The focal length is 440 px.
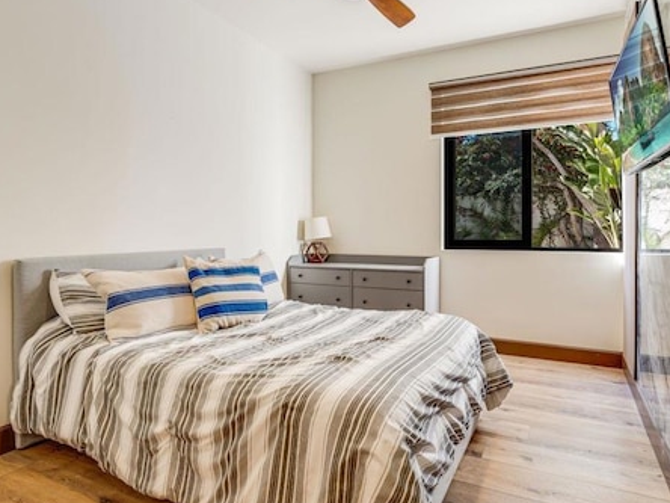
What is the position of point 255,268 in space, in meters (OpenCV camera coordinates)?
(-0.49, 0.10, 2.84)

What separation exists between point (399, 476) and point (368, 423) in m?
0.17

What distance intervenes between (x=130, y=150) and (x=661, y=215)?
2992 millimetres

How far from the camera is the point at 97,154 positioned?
2647 mm

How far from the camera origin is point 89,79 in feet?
8.47

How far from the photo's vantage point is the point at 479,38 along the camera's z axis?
3.62 meters

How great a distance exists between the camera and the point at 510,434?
237 cm

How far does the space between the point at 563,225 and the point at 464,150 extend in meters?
1.08

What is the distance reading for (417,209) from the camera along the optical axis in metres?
4.09

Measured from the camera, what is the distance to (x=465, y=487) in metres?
1.91

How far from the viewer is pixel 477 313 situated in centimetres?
389

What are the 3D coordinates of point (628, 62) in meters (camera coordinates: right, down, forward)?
(1.41, -0.91, 2.01)

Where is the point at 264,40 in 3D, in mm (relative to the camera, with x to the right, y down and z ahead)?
(-597, -1823, 3761)

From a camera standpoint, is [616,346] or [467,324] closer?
[467,324]

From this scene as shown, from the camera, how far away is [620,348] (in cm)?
336

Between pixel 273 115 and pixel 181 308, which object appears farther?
pixel 273 115

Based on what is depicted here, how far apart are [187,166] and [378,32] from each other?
187 centimetres

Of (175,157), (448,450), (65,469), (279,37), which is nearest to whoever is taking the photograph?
(448,450)

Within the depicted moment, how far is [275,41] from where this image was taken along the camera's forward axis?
3.78 meters

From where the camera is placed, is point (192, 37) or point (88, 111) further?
point (192, 37)

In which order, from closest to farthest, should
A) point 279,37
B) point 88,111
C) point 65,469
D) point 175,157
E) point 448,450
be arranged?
point 448,450
point 65,469
point 88,111
point 175,157
point 279,37

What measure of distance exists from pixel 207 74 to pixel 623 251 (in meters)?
3.42

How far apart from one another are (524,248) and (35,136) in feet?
11.5
